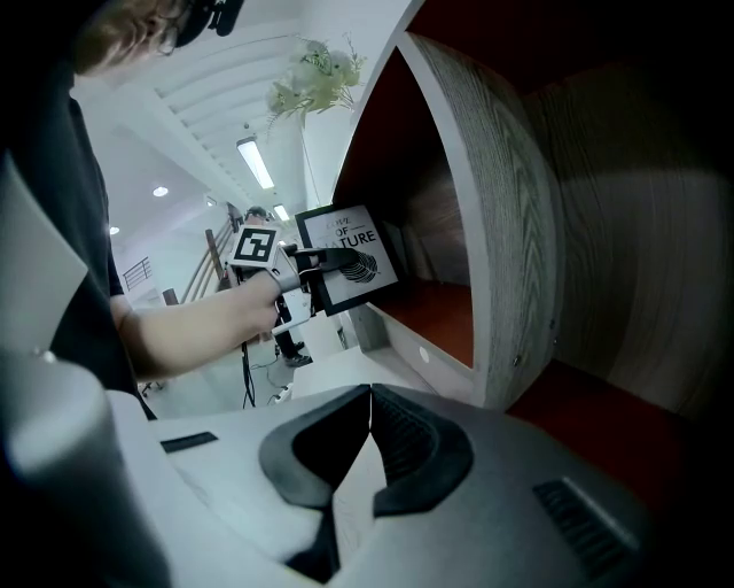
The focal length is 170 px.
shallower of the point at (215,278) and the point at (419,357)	The point at (419,357).
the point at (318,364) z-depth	776 mm.
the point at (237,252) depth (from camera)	198 mm.
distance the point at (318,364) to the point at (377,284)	644 mm.
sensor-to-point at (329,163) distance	749 mm.
